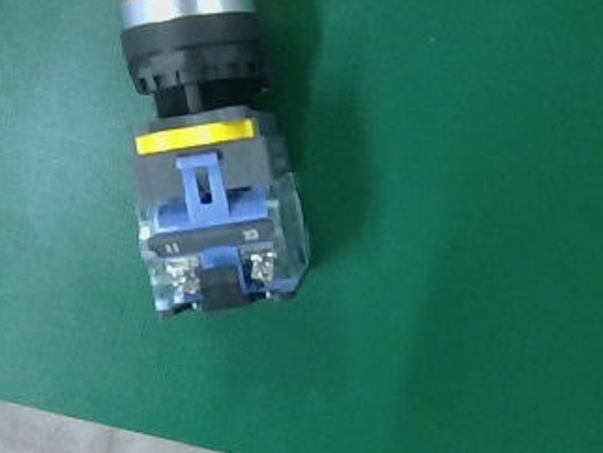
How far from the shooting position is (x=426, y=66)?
202 mm

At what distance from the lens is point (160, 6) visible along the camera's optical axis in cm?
18.9

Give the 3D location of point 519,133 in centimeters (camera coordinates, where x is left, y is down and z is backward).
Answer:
(-5.1, -2.2, -20.0)

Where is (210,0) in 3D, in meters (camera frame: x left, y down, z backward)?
(0.019, -0.048, -0.191)

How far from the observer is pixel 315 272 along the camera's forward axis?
209mm

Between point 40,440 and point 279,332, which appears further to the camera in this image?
point 40,440

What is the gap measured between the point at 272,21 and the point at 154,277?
6.6cm

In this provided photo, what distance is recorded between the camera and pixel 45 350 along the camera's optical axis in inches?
8.64

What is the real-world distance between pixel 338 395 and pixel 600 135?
8.7 centimetres

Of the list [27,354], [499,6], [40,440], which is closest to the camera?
[499,6]

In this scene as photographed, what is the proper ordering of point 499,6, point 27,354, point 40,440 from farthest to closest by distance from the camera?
point 40,440, point 27,354, point 499,6

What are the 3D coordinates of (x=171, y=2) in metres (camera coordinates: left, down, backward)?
(0.027, -0.047, -0.189)

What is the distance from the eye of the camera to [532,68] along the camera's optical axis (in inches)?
7.83

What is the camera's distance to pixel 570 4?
19.7 cm

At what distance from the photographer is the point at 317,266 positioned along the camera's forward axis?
0.209 metres

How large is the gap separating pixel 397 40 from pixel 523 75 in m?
0.030

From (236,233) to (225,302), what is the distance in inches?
0.64

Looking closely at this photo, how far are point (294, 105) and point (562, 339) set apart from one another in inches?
3.32

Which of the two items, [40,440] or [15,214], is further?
[40,440]

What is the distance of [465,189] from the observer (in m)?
0.203

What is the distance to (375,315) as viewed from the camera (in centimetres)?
20.8

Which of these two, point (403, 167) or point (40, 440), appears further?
point (40, 440)

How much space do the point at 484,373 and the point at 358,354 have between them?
0.100 ft
